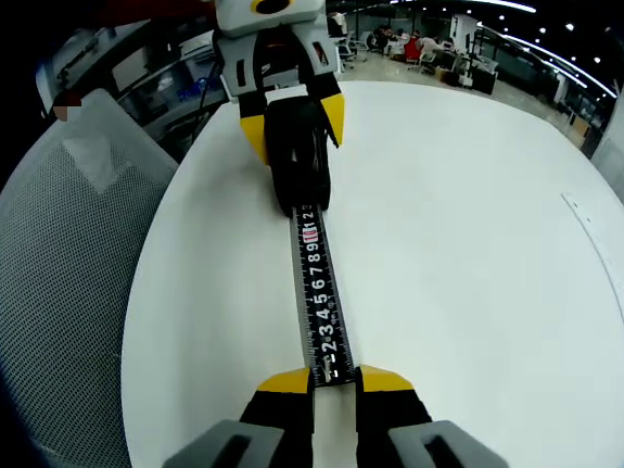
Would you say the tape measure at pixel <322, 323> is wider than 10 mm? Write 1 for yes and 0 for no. 1
